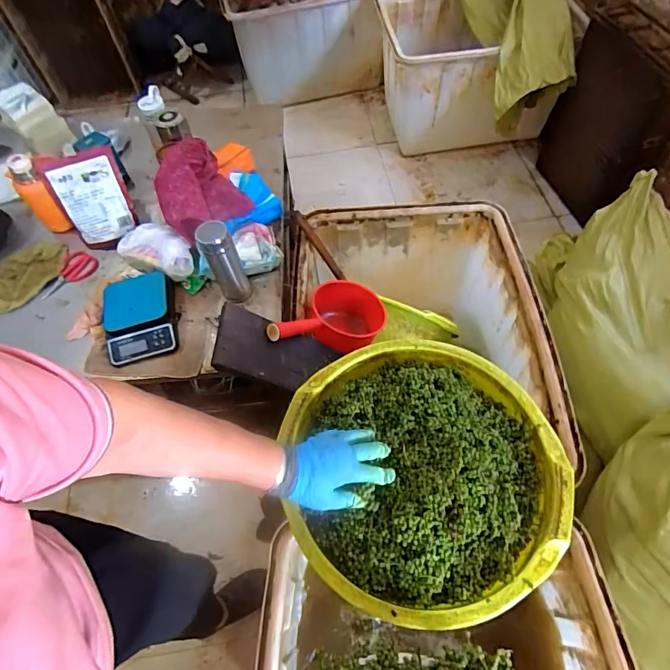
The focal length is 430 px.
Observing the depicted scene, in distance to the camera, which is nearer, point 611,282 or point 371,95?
point 611,282

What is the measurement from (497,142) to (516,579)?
6.017 ft

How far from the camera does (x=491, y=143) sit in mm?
1907

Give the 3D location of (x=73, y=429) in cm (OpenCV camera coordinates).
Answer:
(-19.0, 6.9, 31.4)

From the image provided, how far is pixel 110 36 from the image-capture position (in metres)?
1.908

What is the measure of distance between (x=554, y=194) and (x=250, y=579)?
5.901 ft

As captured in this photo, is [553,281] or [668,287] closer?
[668,287]

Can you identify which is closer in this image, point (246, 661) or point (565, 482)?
point (565, 482)

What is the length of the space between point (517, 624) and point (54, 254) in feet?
4.492

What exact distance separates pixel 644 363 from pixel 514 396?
47.4cm

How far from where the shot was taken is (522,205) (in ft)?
5.767

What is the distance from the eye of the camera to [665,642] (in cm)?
81.0

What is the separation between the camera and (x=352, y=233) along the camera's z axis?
3.868 feet

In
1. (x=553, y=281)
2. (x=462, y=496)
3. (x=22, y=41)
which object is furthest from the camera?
(x=22, y=41)

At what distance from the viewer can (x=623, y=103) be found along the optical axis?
4.508ft

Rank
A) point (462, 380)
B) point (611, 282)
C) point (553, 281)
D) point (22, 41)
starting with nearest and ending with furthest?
point (462, 380)
point (611, 282)
point (553, 281)
point (22, 41)

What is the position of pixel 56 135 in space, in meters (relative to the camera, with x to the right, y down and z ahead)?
(-0.799, -0.572, 1.242)

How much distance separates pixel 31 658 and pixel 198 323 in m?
0.781

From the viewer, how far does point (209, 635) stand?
105.2 cm

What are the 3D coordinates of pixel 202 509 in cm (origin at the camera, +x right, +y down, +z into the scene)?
(-39.1, 51.4, 126.4)

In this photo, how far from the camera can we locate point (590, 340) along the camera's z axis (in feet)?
3.335

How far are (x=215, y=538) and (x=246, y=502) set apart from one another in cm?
12.6

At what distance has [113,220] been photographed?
109.6 centimetres
